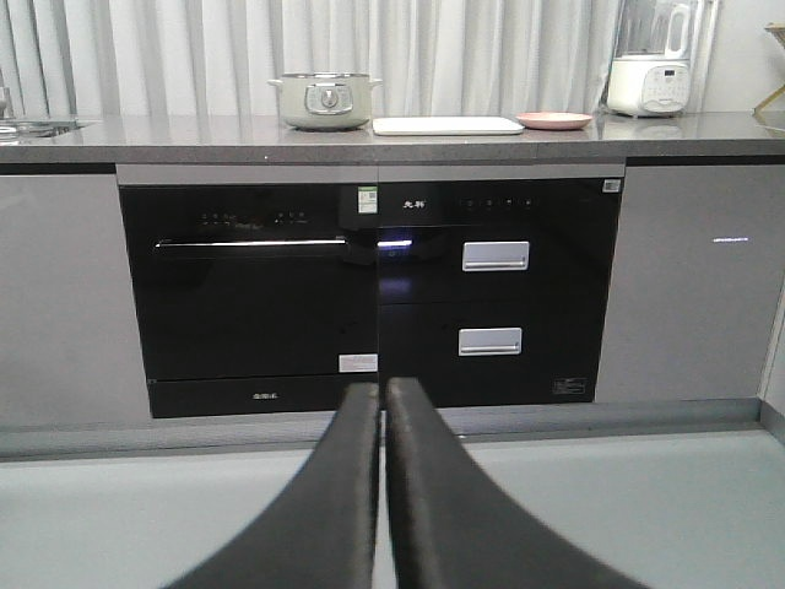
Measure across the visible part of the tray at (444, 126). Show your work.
Physical size ≈ 38.4 cm
Edge pixels: (372, 126), (521, 126)
Apparent size = 521 − 372 = 149 px
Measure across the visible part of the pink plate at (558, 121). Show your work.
Physical size ≈ 18.4 cm
Edge pixels: (518, 121), (590, 121)
Apparent size = 590 − 518 = 72 px
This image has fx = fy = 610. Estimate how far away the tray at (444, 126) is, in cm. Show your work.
Depth = focal length × physical size / apparent size = 610 × 38.4 / 149 = 157.2 cm
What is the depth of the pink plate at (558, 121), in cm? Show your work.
Depth = focal length × physical size / apparent size = 610 × 18.4 / 72 = 155.9 cm
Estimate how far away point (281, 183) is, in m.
1.411
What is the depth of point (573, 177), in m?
1.456
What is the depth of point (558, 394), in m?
1.672
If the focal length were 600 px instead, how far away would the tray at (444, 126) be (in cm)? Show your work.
Depth = focal length × physical size / apparent size = 600 × 38.4 / 149 = 154.6 cm
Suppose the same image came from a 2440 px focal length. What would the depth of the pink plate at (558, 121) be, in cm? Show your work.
Depth = focal length × physical size / apparent size = 2440 × 18.4 / 72 = 623.6 cm
